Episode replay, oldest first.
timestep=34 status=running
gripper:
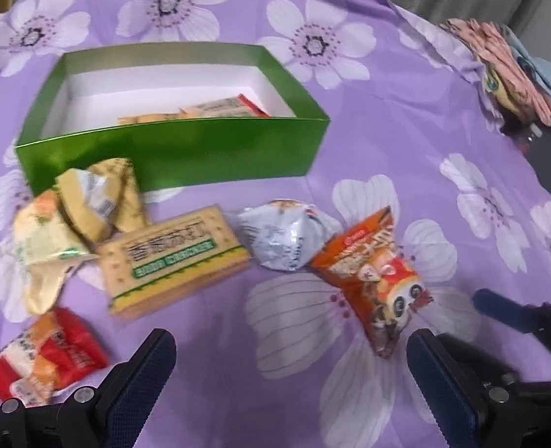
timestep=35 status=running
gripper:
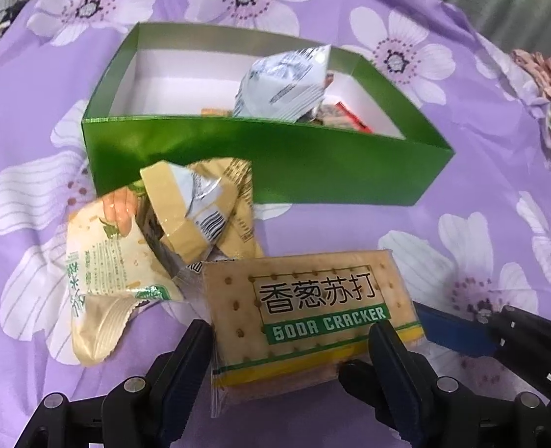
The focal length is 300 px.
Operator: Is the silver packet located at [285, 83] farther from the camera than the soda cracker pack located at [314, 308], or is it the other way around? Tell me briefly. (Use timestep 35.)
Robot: The silver packet is deeper.
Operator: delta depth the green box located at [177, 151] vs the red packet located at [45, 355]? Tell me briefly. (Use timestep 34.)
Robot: Estimated 10.5 cm.
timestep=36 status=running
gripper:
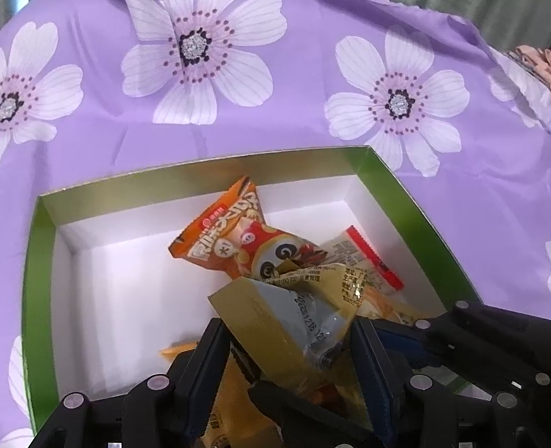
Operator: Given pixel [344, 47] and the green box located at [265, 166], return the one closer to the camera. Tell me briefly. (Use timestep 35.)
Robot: Looks like the green box located at [265, 166].
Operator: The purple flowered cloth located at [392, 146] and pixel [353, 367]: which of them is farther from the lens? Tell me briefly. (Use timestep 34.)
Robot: It would be the purple flowered cloth located at [392, 146].
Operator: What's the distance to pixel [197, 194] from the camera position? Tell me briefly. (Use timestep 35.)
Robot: It's about 14.4 cm away.
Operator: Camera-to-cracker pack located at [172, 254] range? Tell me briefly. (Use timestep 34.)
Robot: 19.5 cm.
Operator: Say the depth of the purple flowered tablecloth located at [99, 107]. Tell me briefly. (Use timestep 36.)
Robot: That's 34.3 cm.
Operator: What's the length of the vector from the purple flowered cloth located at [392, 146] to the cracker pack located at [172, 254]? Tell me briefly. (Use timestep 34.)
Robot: That's roughly 34.4 cm.
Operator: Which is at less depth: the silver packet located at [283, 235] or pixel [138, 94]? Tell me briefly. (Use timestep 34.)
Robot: Closer: the silver packet located at [283, 235]
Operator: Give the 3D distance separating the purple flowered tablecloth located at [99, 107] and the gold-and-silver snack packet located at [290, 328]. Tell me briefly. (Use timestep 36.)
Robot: I get 39.9 cm.
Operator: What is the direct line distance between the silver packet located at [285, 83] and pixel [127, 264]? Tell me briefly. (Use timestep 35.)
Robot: 12.6 cm or so.
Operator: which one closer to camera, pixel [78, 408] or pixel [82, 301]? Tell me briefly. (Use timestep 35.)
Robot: The closer one is pixel [78, 408].
